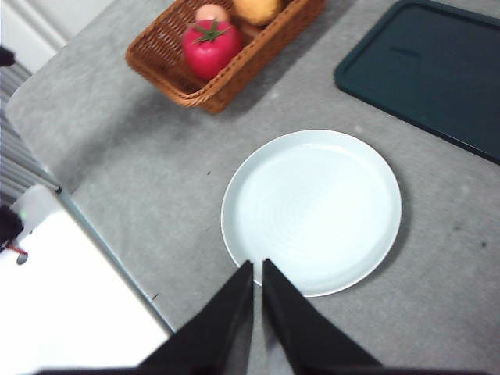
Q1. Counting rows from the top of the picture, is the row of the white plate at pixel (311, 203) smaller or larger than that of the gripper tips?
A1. The row number is smaller for the white plate at pixel (311, 203).

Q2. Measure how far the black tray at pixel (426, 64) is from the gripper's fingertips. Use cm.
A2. Estimated at 38.3 cm.

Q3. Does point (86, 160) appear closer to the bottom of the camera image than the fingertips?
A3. No.

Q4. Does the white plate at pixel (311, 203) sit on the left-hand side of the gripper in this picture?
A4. No

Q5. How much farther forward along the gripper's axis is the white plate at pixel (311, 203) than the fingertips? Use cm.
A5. Looks like 24.0 cm.

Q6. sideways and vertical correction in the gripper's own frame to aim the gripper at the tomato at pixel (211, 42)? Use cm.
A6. Move 5.9 cm left and 8.0 cm up.

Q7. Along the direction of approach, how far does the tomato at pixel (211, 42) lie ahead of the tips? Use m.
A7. 0.398 m in the pointing direction.

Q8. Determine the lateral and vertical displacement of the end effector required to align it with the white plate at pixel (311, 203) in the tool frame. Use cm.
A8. You'd move 5.9 cm right and 8.1 cm down.

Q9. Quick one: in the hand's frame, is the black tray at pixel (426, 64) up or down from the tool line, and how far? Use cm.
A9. It's 5.6 cm up.

